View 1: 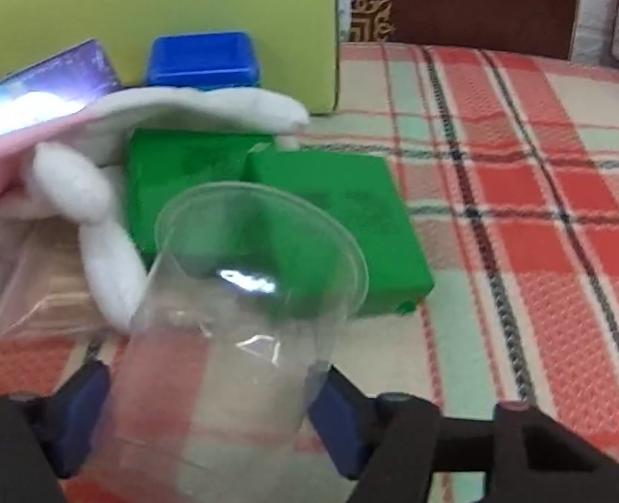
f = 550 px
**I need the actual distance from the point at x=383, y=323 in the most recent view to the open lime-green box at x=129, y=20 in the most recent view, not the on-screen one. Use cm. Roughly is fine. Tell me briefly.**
Around 21 cm.

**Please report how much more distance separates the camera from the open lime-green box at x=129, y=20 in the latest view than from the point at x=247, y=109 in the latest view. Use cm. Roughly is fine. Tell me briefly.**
Roughly 5 cm.

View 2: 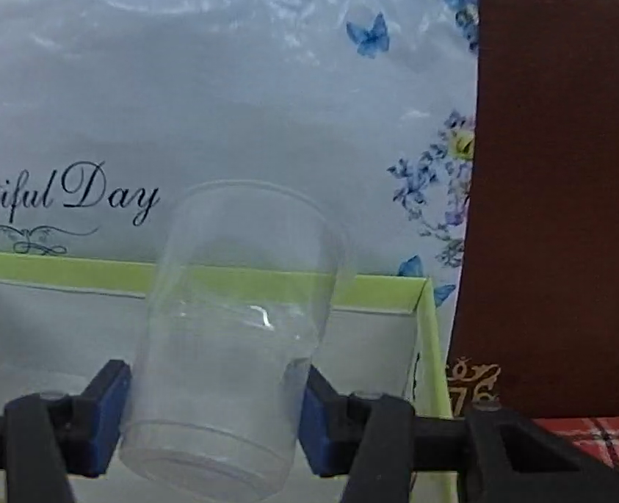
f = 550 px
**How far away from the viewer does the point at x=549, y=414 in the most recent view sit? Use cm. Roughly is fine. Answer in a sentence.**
It's about 31 cm away.

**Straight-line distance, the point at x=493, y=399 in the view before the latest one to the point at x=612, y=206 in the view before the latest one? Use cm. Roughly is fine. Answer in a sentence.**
It comes to 15 cm.

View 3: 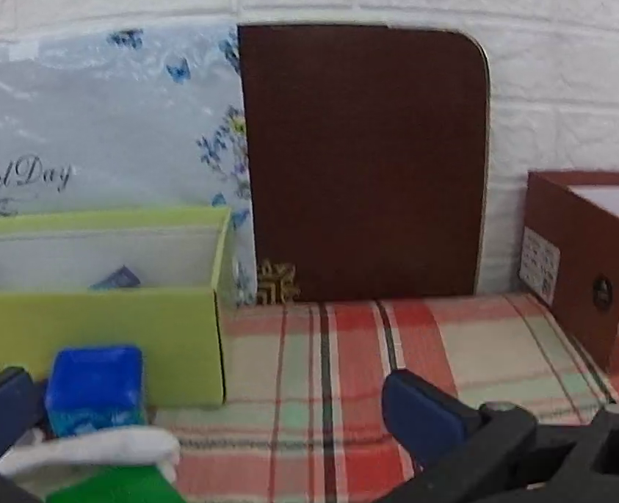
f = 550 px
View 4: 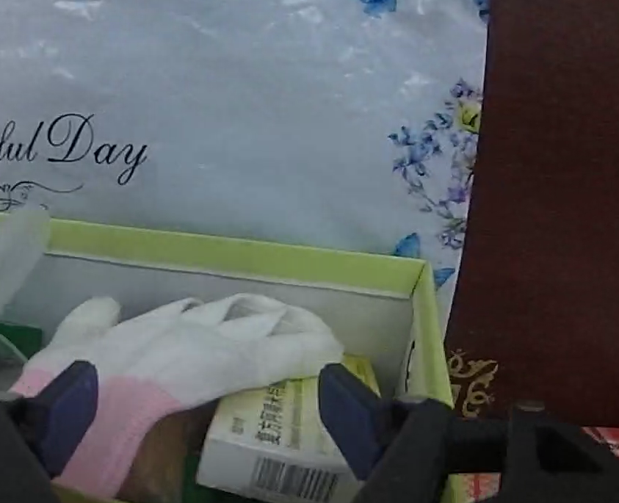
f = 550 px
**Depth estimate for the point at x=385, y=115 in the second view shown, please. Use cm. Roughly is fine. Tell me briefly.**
Depth: 24 cm.

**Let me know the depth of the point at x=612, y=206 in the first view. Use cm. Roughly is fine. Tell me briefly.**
Roughly 26 cm.

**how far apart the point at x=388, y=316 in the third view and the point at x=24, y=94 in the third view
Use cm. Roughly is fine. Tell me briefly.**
~36 cm

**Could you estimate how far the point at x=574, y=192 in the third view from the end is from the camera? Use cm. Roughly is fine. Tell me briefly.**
Roughly 25 cm from the viewpoint.

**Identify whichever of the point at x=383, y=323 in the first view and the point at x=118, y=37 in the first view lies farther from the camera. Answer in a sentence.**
The point at x=118, y=37 in the first view, it's more distant.

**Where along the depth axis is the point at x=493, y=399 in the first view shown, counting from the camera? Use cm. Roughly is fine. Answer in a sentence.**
Its depth is about 17 cm.

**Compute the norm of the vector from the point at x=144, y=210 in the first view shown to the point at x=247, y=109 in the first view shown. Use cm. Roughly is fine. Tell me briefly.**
About 6 cm.

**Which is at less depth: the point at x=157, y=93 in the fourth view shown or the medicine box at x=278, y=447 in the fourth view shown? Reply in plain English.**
The medicine box at x=278, y=447 in the fourth view shown, I think.

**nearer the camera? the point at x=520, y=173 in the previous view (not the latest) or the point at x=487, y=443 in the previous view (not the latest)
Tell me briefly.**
the point at x=487, y=443 in the previous view (not the latest)

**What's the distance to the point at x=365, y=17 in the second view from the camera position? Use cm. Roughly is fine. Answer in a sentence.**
That's 22 cm.

